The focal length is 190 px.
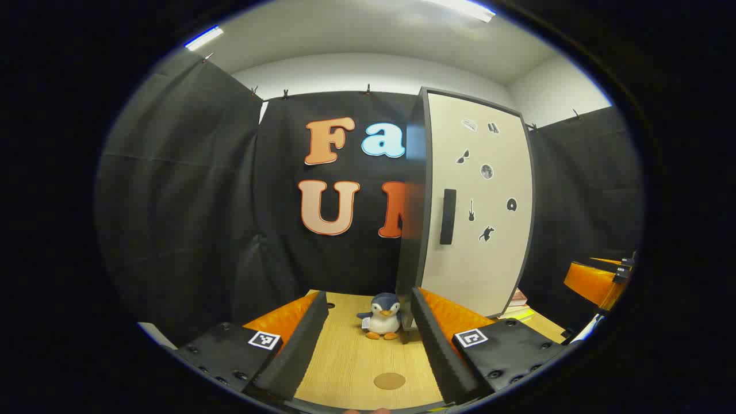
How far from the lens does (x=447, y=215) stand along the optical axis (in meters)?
0.396

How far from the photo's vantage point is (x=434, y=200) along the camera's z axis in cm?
43.3

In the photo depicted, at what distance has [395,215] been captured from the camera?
2.963 ft

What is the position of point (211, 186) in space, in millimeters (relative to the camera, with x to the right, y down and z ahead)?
(-724, -124, 632)

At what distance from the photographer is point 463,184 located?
42.1cm

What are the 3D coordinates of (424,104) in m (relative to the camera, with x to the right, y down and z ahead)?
(0.167, -0.344, 0.432)

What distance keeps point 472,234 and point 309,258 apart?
850 millimetres

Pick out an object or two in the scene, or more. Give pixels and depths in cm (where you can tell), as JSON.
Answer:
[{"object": "dark upright handle", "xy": [448, 217], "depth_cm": 39.6}, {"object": "round brown coaster", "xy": [388, 380]}, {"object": "tall cabinet", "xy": [483, 207], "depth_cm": 41.7}, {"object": "small penguin plush", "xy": [383, 316], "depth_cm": 54.3}]

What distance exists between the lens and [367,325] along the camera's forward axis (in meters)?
0.550

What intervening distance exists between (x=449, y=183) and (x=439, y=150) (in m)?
0.101

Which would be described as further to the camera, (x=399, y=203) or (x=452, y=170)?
(x=399, y=203)

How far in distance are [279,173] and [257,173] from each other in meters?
0.141

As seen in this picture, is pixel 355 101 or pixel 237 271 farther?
pixel 355 101

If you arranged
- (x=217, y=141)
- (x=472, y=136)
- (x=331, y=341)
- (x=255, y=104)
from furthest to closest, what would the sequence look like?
(x=255, y=104), (x=217, y=141), (x=331, y=341), (x=472, y=136)

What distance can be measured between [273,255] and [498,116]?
1269 millimetres

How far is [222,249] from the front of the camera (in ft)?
2.219

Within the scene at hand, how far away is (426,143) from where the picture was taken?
1.430ft

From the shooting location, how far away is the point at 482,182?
415 mm
